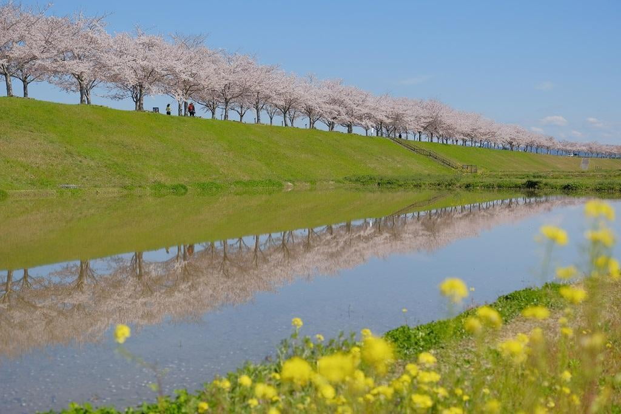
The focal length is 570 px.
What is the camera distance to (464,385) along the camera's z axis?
6.46m

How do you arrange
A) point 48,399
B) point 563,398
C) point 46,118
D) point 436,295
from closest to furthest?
point 563,398, point 48,399, point 436,295, point 46,118

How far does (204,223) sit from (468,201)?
23010mm

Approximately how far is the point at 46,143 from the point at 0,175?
8510 millimetres

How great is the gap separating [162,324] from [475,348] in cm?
535

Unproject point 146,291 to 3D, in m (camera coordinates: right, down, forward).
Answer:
(-3.63, 1.86, 12.61)

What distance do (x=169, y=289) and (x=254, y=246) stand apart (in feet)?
21.1

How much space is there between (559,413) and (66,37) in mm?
59235

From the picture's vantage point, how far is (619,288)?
13.3 metres

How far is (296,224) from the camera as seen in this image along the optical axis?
976 inches

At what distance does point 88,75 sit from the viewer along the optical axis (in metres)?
58.1

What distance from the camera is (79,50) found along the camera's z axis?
5788cm

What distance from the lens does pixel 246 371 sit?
7.23 meters

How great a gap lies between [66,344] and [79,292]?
3.69m

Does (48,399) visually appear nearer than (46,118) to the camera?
Yes

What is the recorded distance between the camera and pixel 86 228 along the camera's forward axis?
21.5 meters

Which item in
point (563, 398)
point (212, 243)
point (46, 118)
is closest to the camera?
point (563, 398)

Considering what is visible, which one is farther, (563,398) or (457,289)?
(563,398)

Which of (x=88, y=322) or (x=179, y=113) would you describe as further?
(x=179, y=113)

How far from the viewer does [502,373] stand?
6.81 metres

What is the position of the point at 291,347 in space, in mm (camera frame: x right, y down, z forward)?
(-296, 2173, 8844)

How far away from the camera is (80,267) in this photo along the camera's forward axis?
15102 millimetres

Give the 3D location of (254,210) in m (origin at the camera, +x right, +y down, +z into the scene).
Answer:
(-2.96, 0.16, 30.08)
